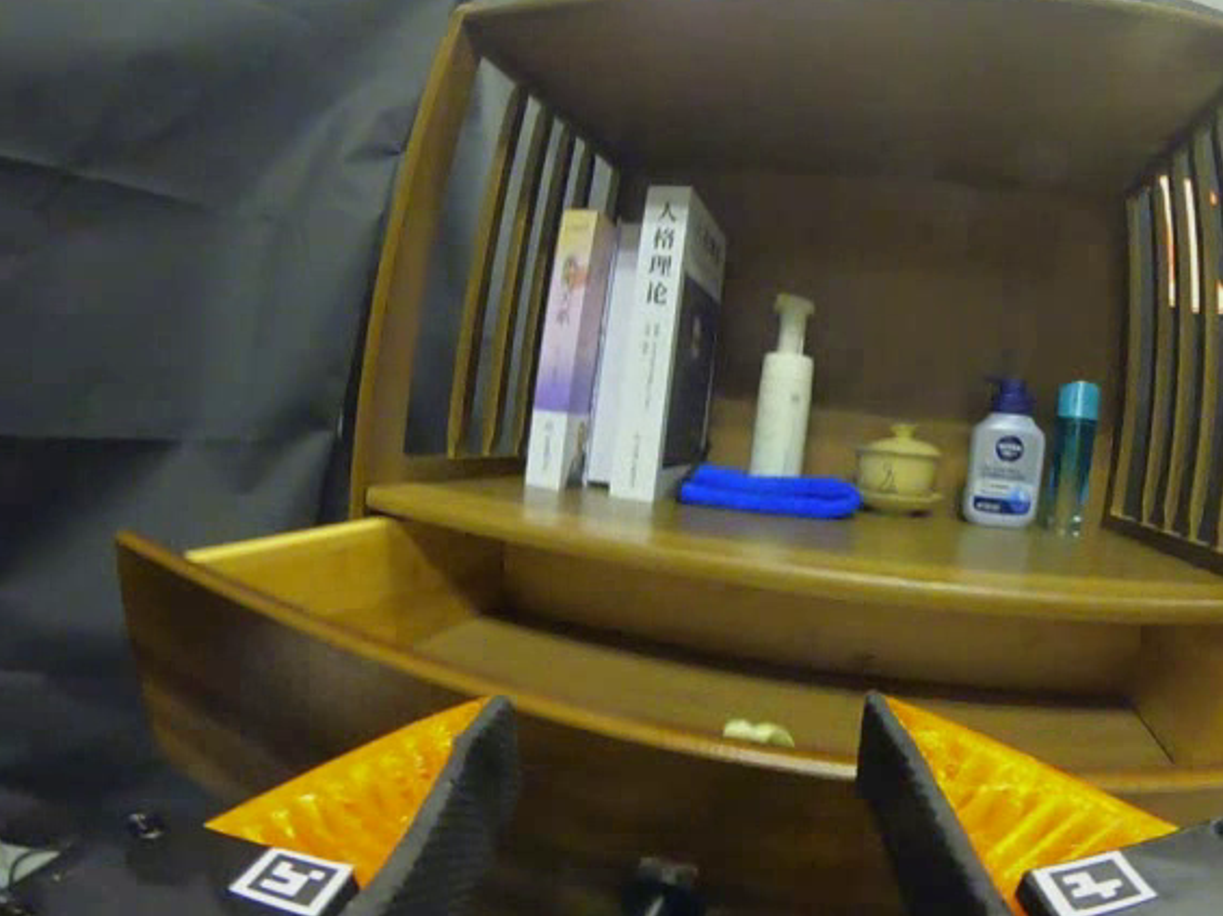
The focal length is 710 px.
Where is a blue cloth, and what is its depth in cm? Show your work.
Location: (763, 494)
Edge pixels: (683, 484), (857, 502)
Size in pixels = sqrt((857 - 683)^2 + (502 - 484)^2) = 175 px
Physical size ≈ 13.3 cm
Depth = focal length * physical size / size in pixels = 710 * 13.3 / 175 = 54.0 cm
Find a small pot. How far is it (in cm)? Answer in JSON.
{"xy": [897, 462], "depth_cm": 56.8}
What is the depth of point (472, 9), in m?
0.402
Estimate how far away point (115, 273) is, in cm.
62.9
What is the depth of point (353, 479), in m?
0.397
